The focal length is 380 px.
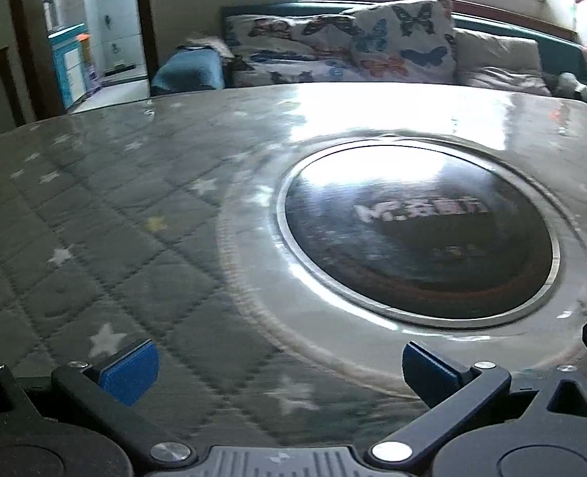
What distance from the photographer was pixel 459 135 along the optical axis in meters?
0.396

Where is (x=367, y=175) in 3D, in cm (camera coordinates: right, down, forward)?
(6.4, -5.5, 32.5)

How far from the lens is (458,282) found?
225mm

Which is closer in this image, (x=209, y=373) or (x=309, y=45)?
(x=209, y=373)

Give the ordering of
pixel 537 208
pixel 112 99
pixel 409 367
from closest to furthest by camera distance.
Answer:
pixel 409 367 → pixel 537 208 → pixel 112 99

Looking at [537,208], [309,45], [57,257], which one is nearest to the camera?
[57,257]

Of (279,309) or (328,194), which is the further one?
(328,194)

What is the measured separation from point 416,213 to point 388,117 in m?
0.195

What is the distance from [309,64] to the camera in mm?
1570

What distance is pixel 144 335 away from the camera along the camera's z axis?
191 mm

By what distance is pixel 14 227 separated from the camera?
0.275m

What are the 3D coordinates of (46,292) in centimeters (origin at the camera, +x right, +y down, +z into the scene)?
(-16.4, 3.5, 21.3)

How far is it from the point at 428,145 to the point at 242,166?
19.5 cm

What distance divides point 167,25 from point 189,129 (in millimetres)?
1715

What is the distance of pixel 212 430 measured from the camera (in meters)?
0.150

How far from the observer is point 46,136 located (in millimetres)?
447

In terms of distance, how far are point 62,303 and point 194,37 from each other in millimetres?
1888

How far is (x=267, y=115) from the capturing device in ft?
1.428

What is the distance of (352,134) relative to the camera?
390mm

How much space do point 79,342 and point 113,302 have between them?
3.4 cm

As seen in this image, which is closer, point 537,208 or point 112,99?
point 537,208

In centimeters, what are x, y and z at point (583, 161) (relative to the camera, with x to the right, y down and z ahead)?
(36.3, -9.9, 36.6)

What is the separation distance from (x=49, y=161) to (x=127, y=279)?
265 millimetres
